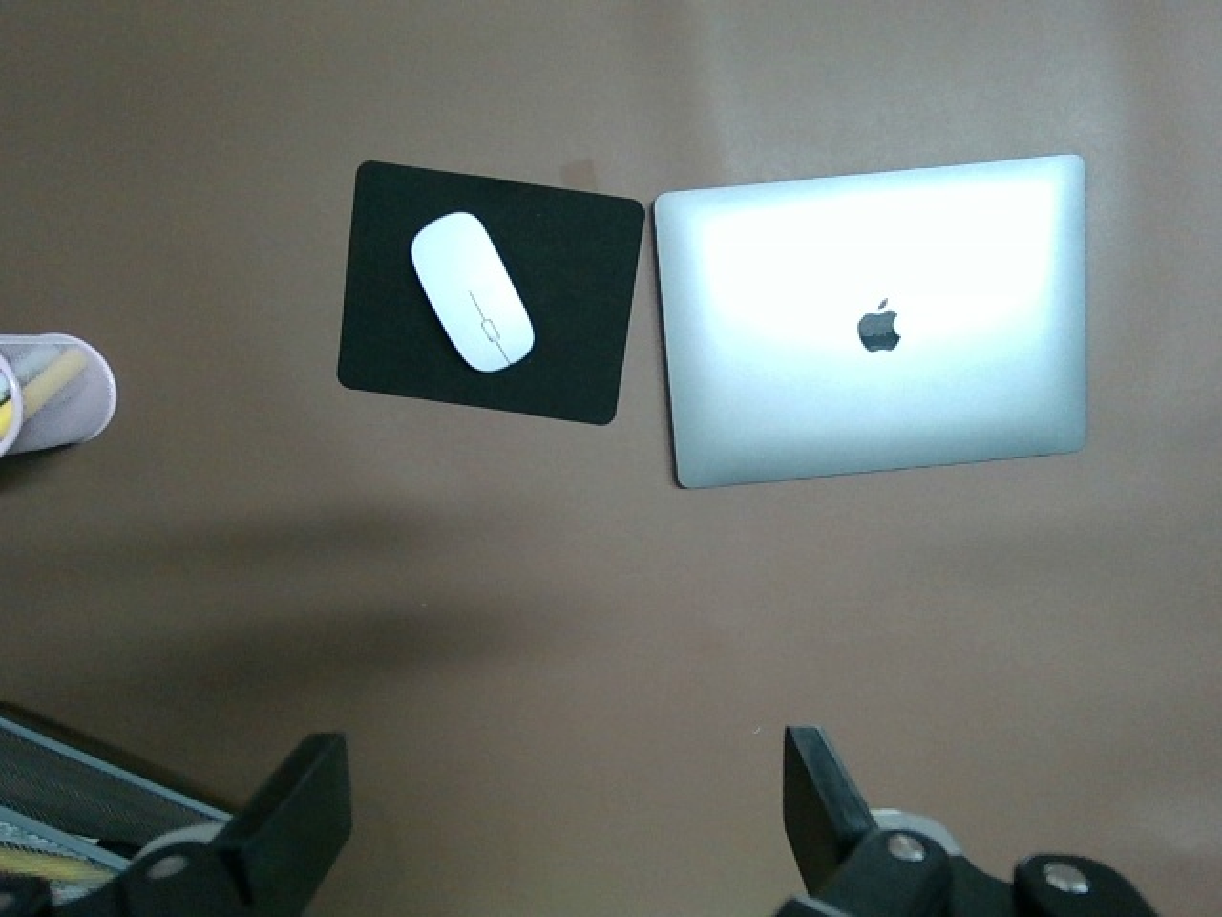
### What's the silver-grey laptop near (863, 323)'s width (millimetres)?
209mm

